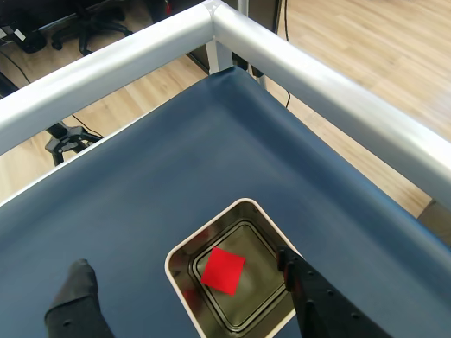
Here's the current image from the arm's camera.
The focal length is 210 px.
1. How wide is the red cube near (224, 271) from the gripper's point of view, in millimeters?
It's about 31 mm across.
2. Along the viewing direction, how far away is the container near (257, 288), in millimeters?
Roughly 194 mm.
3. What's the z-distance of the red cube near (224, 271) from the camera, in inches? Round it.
Maybe 7 in.
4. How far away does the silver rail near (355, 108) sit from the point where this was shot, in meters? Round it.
Close to 0.17 m.
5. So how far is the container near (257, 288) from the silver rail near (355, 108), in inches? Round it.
roughly 7 in
